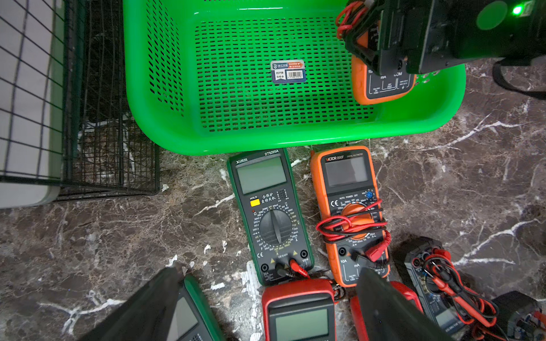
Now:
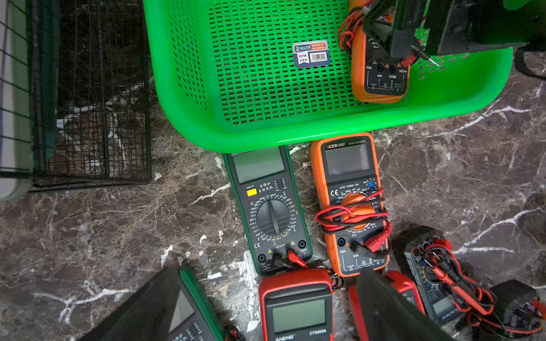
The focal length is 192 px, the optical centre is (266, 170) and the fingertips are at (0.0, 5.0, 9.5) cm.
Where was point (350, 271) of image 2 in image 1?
[351, 281]
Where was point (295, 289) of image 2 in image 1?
[297, 298]
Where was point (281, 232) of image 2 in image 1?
[284, 241]
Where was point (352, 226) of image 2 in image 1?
[352, 235]
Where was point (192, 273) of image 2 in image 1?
[196, 283]
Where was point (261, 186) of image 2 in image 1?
[264, 197]
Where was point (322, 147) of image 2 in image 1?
[321, 159]
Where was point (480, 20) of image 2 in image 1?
[456, 38]
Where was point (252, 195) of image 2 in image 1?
[255, 206]
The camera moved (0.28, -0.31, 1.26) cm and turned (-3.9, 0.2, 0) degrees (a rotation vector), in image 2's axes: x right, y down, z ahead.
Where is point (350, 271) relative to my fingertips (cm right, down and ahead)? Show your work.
Same point in image 1: (351, 281)
Lens distortion: small
With the camera's turn undone = (351, 281) rotated by (3.9, -0.2, 0) degrees = (347, 264)
Shift in y = 264 - 271 = -7 px, too small to triangulate
Estimated depth: about 24.4 cm
Right of the camera: about 10.7 cm
Down from the camera: about 12.2 cm
Offset = (right, down, depth) - fingertips = (10.7, 12.2, 24.4) - (0.0, 5.0, 9.5) = (10.7, 7.2, 14.9) cm
Is that point where the fingertips would close? no
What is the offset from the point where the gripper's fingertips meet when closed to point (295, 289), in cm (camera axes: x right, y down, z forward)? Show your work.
Same point in image 1: (297, 298)
Lens distortion: small
With the camera's turn undone = (297, 298) rotated by (3.9, -0.2, 0) degrees = (295, 280)
Shift in y = 280 - 289 = -9 px, too small to triangulate
Estimated depth: about 22.0 cm
Right of the camera: about 3.3 cm
Down from the camera: about 12.8 cm
Offset = (right, down, depth) - fingertips = (3.3, 12.8, 22.0) - (0.0, 5.0, 9.5) = (3.3, 7.8, 12.5) cm
Is that point where the fingertips would close? no
